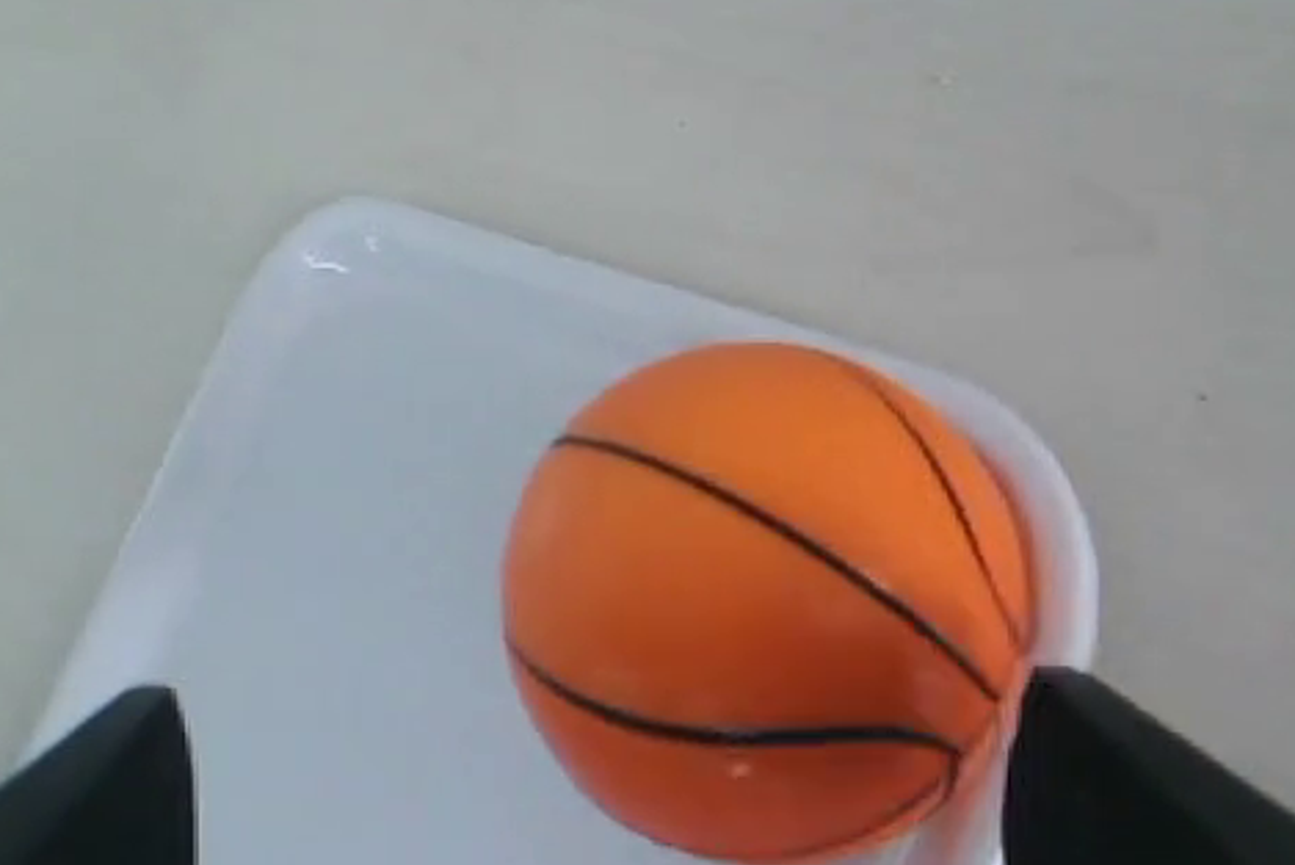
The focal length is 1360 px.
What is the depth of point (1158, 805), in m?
0.09
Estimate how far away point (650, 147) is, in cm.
25.1
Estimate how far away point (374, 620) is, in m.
0.24
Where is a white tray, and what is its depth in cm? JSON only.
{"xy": [360, 719], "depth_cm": 23.8}
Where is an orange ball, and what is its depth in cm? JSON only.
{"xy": [768, 601], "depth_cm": 13.1}
